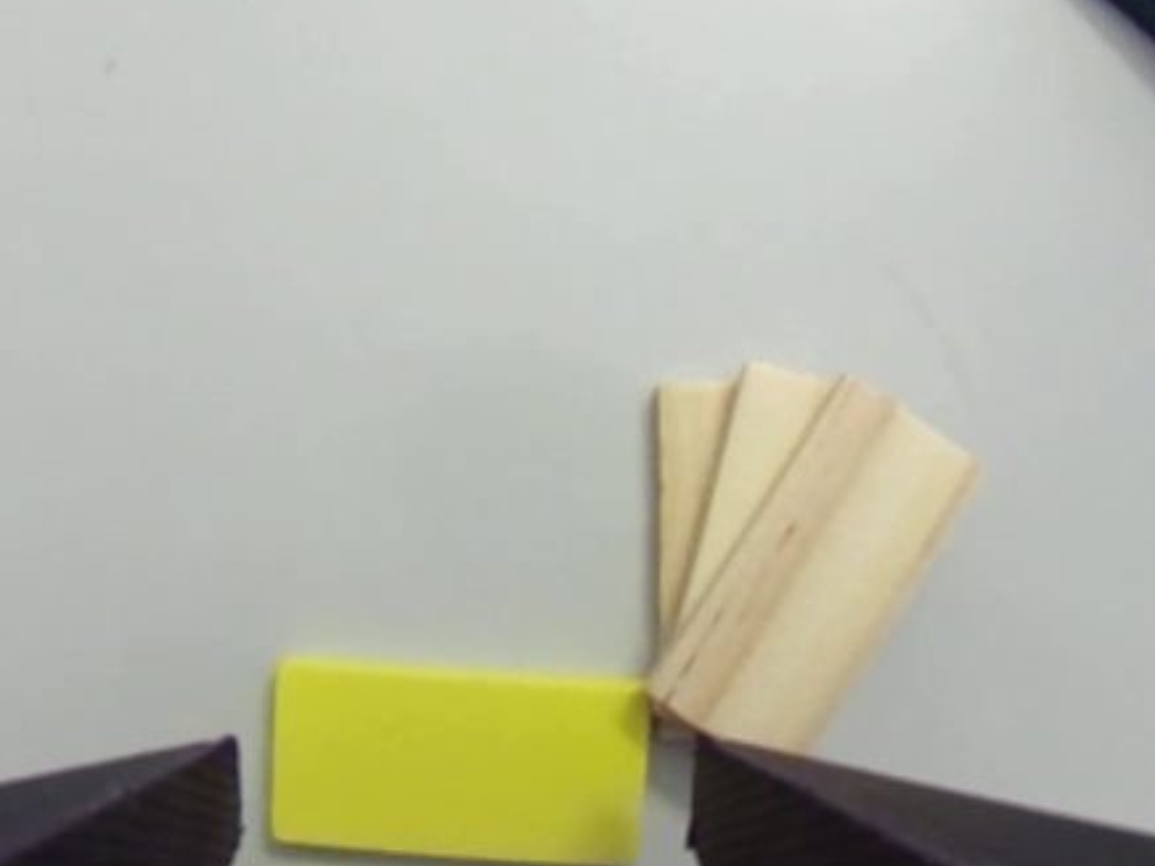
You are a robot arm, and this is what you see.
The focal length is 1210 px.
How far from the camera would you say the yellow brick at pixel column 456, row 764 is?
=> Around 5.2in.
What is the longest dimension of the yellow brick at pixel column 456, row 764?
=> Around 1.7in.
